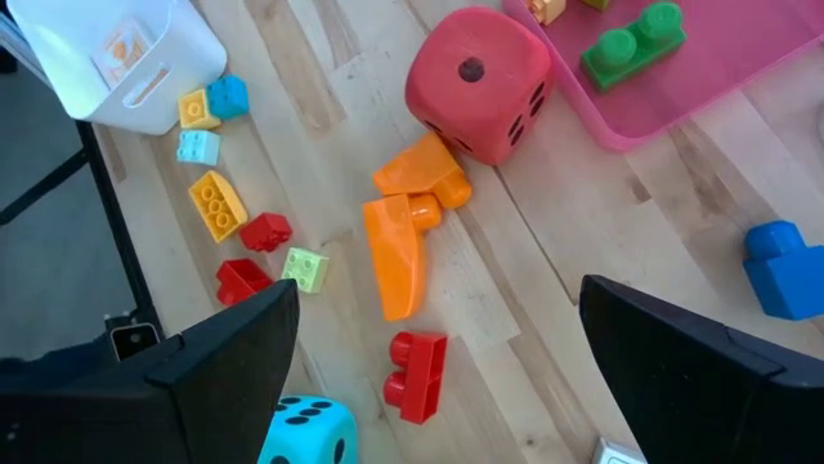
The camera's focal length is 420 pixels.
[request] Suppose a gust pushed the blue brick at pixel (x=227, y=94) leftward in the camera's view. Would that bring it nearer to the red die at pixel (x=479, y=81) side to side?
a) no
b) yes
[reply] a) no
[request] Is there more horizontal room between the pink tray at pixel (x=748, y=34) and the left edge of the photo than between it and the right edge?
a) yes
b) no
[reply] a) yes
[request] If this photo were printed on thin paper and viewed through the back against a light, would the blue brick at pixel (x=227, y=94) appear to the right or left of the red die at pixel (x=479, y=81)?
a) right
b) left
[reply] a) right
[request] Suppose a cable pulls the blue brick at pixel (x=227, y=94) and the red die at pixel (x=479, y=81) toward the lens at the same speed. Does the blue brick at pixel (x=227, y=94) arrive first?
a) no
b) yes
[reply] a) no
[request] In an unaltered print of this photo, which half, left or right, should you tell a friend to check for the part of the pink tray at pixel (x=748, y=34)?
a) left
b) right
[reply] b) right
